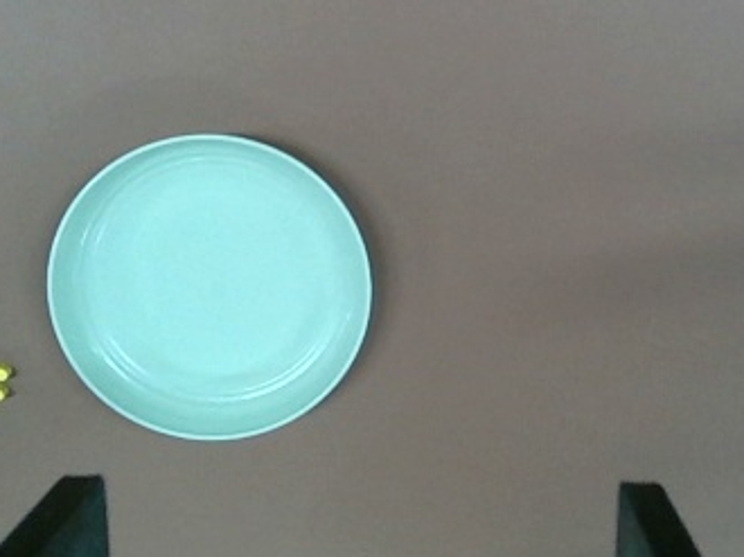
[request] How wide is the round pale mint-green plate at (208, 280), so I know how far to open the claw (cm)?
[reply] Approx. 19.8 centimeters.
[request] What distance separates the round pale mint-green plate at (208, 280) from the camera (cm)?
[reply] Approx. 56.2 centimeters.
